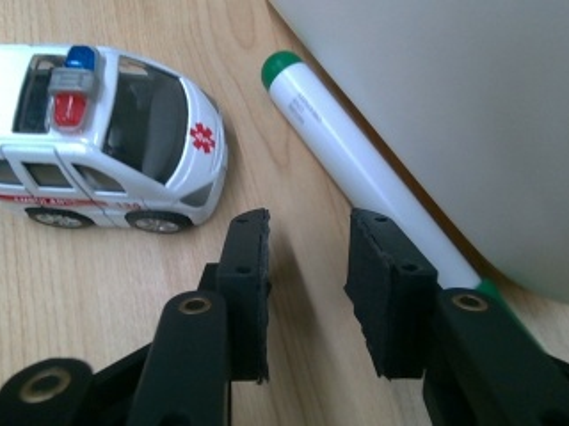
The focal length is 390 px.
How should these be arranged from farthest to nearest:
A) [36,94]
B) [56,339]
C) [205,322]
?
[56,339] > [36,94] > [205,322]

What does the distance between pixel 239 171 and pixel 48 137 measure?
0.05m

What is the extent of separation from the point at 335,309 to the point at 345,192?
0.03 metres

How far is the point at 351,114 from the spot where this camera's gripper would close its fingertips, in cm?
4.5

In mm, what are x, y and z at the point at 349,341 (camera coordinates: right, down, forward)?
(18, 35, 106)

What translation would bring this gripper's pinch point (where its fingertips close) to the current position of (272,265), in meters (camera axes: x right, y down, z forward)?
(-0.009, 0.009, 0.000)

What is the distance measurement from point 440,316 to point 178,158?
0.07 m

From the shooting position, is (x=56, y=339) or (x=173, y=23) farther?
(x=173, y=23)

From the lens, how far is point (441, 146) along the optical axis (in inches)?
3.77

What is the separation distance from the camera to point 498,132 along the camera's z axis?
0.08 meters

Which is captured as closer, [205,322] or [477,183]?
[205,322]

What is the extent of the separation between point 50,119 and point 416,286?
0.08m

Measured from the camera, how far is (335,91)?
13.1 cm

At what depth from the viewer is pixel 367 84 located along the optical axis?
108mm

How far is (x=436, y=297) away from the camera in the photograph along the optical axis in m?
0.07

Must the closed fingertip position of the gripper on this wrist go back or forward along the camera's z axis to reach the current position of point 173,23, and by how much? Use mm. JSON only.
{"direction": "forward", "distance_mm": 27}

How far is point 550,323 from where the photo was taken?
0.357 feet

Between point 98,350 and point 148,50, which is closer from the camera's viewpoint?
point 98,350

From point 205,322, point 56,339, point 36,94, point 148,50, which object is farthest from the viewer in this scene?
point 148,50

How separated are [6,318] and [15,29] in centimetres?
10.4

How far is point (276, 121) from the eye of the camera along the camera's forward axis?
0.13 meters

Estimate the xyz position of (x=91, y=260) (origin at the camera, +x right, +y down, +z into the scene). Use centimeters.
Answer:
(-5.6, 1.4, 11.1)

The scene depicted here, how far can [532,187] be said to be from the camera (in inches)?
3.16

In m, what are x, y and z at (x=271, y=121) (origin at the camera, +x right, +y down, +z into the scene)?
(-0.004, -0.030, 0.128)

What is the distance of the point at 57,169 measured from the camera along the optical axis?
8.6 centimetres

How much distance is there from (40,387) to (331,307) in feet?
0.24

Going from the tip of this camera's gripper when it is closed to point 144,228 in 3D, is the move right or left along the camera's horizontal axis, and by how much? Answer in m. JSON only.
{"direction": "left", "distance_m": 0.046}
